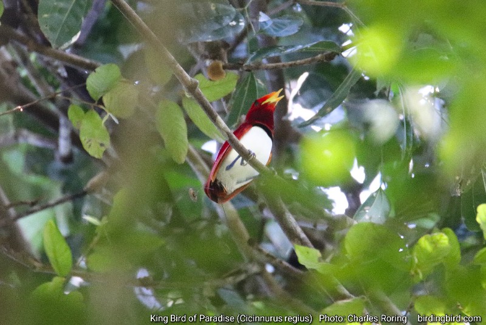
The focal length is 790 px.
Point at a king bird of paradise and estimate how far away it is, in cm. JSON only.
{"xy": [254, 141], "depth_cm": 104.2}
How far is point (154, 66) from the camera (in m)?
0.90
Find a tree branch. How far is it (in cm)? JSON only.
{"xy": [280, 64], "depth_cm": 95.4}
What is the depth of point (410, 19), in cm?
51.0
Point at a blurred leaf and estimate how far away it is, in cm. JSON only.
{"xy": [294, 49], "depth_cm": 91.4}
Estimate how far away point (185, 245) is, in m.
0.72
